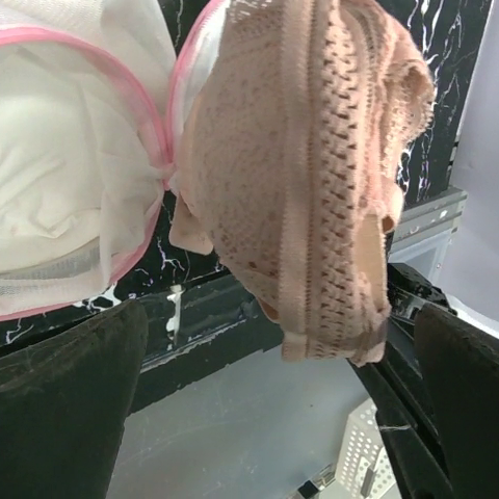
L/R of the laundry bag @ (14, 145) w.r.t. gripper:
left
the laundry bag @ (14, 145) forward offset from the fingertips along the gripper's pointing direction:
116 mm
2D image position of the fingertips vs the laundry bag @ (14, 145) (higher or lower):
lower
